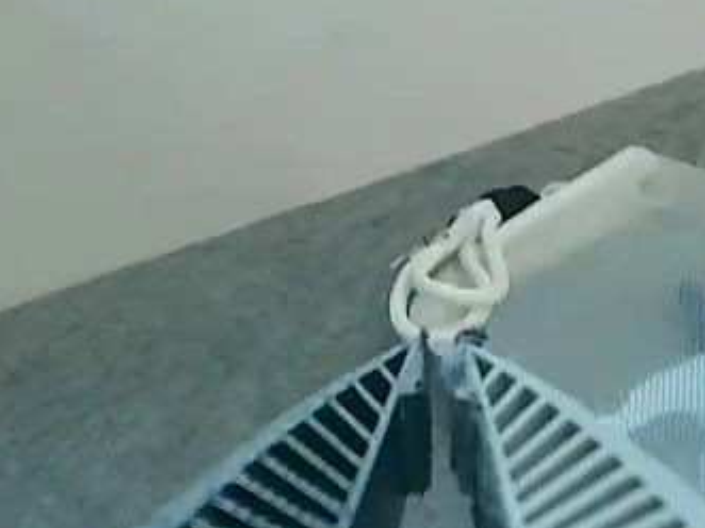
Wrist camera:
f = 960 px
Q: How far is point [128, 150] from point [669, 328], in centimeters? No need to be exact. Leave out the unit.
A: 32
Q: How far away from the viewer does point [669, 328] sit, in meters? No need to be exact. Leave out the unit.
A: 0.35
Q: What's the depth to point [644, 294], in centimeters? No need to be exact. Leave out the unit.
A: 37
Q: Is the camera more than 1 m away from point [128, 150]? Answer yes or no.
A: no
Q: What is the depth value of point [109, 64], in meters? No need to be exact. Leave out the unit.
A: 0.51
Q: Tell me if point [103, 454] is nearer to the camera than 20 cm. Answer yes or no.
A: no
